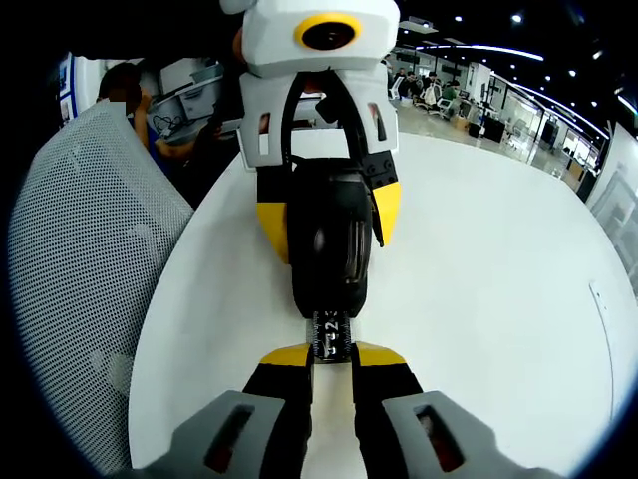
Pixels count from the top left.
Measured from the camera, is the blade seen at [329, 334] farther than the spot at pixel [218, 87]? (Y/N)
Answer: N
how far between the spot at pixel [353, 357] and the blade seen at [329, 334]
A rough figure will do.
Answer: Approx. 3 centimetres
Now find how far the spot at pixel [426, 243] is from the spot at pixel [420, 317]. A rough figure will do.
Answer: Approx. 8 centimetres
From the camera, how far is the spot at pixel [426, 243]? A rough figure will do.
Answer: Approx. 19 centimetres
